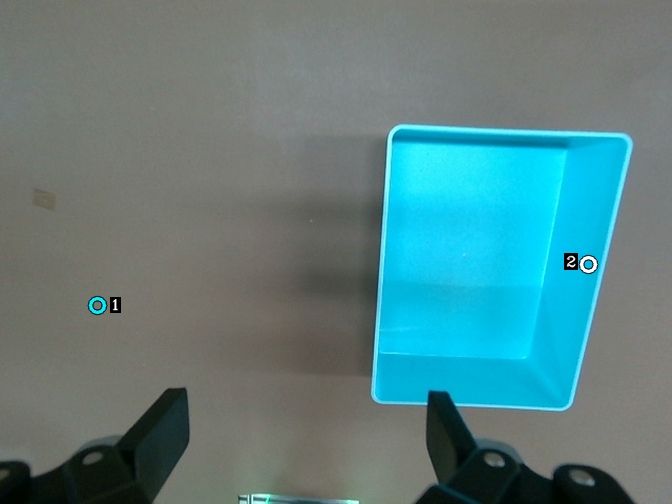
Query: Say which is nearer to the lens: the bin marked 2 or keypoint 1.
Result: The bin marked 2
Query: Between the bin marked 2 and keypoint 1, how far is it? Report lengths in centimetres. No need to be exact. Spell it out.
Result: Sixty-three centimetres
